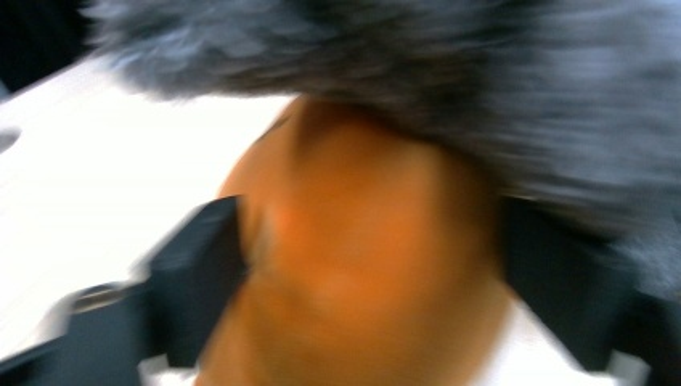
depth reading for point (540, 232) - 7.1 cm
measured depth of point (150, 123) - 34.5 cm
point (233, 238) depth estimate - 8.1 cm
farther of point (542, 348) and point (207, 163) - Point (207, 163)
